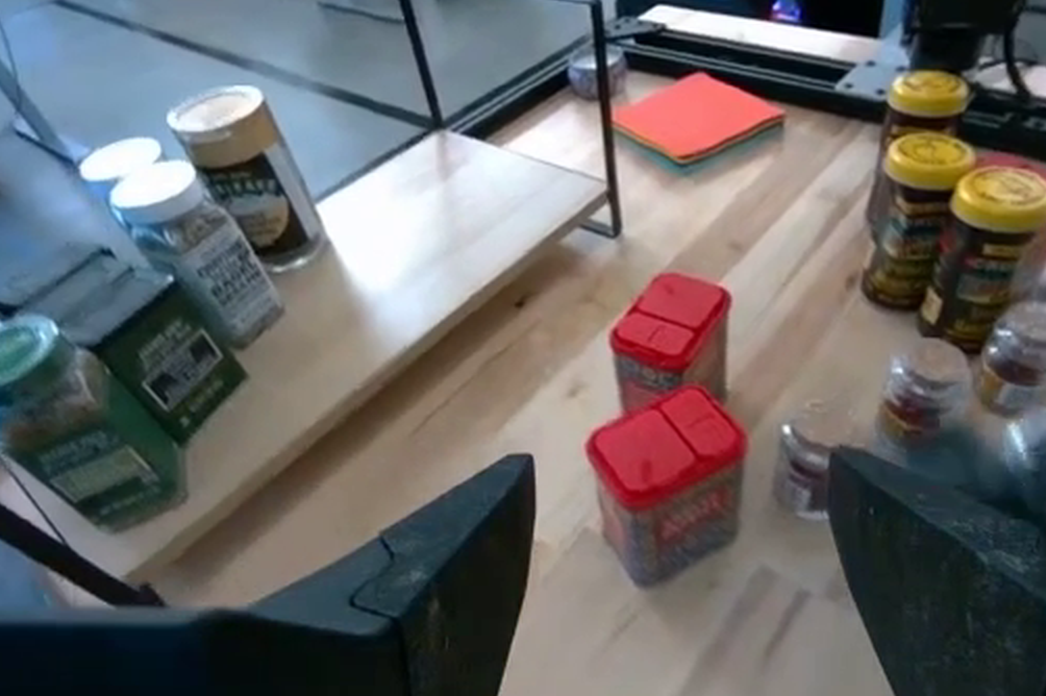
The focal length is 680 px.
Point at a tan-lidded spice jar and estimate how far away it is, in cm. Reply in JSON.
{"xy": [928, 161], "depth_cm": 38.7}
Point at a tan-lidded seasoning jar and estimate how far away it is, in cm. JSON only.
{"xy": [223, 128], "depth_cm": 40.7}
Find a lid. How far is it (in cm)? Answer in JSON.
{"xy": [1003, 203], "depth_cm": 35.3}
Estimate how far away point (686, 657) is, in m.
0.316
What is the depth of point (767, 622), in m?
0.323
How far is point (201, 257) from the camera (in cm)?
38.3
